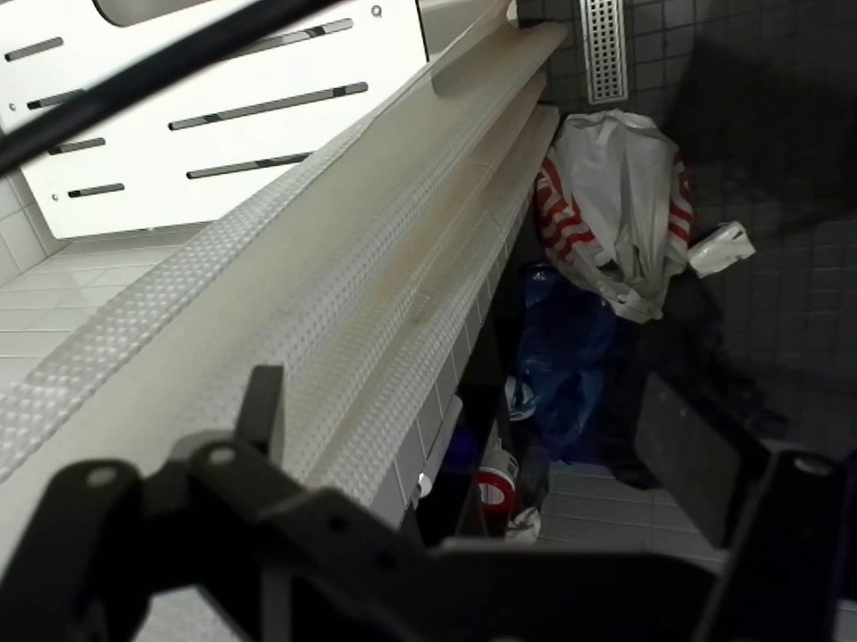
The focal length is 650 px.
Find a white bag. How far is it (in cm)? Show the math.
Location: (612, 185)
Edges: (578, 286), (657, 129)
Size in pixels = √((657 - 578)² + (286 - 129)²) = 176 px
Actual size ≈ 36.5 cm
Distance = focal length · actual size / size in pixels = 650 · 36.5 / 176 = 134.8 cm
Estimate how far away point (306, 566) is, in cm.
8.5
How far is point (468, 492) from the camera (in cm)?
119.9
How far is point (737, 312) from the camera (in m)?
1.627
